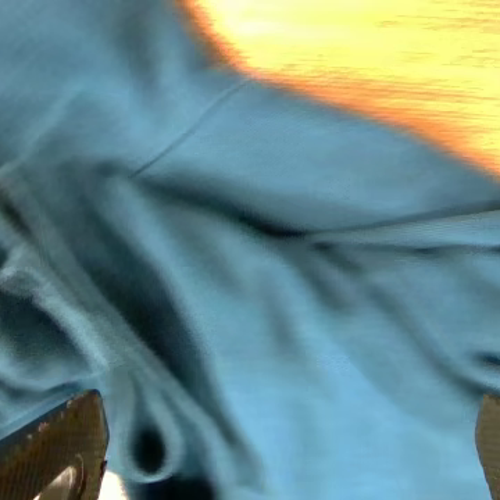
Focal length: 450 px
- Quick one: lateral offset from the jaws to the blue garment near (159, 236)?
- Left: 64 millimetres
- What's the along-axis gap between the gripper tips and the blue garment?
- 113 millimetres
